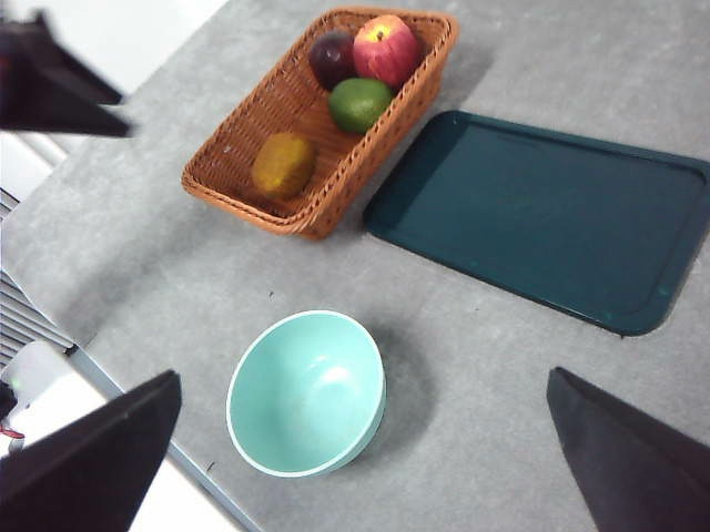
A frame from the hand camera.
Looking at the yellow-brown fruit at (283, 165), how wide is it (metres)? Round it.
0.06 m or so.
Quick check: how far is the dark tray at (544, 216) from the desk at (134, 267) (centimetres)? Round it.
Roughly 44 cm in a straight line.
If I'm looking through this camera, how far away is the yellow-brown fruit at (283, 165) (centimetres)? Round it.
It's roughly 49 cm from the lens.
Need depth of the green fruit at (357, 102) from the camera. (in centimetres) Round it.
50 cm from the camera.
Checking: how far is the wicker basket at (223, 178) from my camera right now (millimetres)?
The depth is 558 mm.
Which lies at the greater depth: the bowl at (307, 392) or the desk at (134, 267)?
The farther one is the desk.
